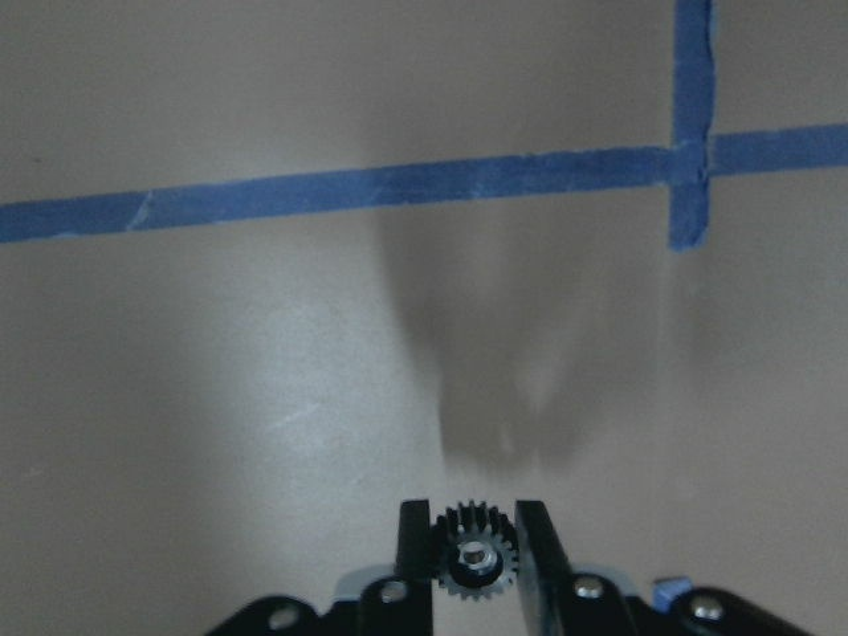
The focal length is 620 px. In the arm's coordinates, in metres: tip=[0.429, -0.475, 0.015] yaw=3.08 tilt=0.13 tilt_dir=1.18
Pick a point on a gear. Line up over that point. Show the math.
Gear: at (475, 539)
Where the gripper would land: (472, 539)
Gap right in the picture ≈ 0.001 m
Gap up in the picture ≈ 0.004 m
Picture right, in the arm's axes = (cos(yaw), sin(yaw)) = (cos(3.08), sin(3.08)) = (-0.998, 0.062)
Picture up, in the arm's axes = (-sin(yaw), cos(yaw)) = (-0.062, -0.998)
Move = gap right × picture right + gap up × picture up = 0.001 × (-0.998, 0.062) + 0.004 × (-0.062, -0.998) = (-0.001, -0.004) m
Target = tip + move = (0.429, -0.475) + (-0.001, -0.004) = (0.428, -0.479) m
Distance to move = √((-0.001)² + (-0.004)²) = 0.004 m
Lined up before the move (within 0.02 m)? 0.004 < 0.02, so yes
